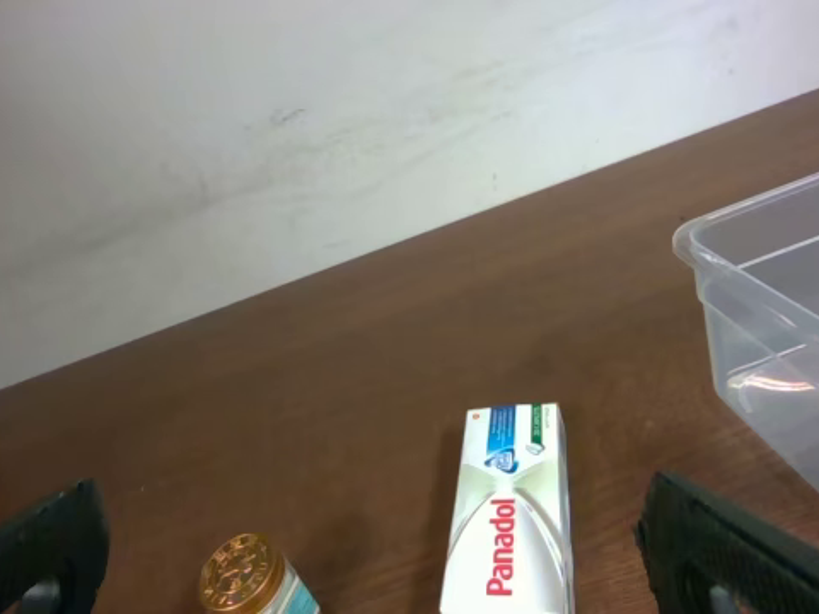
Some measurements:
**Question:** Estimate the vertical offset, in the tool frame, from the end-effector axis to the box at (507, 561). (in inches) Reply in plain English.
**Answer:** The up/down offset of the box at (507, 561) from the tool axis, in the gripper frame, is 5.0 in down.

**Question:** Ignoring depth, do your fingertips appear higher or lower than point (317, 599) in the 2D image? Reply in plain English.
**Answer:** In the 2D image, the fingertips appear higher than point (317, 599).

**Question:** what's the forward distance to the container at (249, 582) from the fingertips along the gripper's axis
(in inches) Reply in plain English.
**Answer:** The fingertips would come level with the container at (249, 582) after a forward move of 3.3 in.

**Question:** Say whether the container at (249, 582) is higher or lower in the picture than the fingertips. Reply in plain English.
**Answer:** In the picture, the container at (249, 582) appears lower than the fingertips.

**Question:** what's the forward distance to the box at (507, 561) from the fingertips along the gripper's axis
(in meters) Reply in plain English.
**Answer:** Along the gripper's pointing direction, the box at (507, 561) lies ahead of the fingertips by 0.092 m.

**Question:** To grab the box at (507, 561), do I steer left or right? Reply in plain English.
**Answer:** For alignment with the box at (507, 561), the direction of travel is right.

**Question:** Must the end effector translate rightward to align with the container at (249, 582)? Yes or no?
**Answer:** No

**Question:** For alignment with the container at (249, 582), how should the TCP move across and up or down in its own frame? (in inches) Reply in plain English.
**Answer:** The alignment correction needed for the container at (249, 582) in the gripper's frame is 2.1 in left and 5.2 in down.

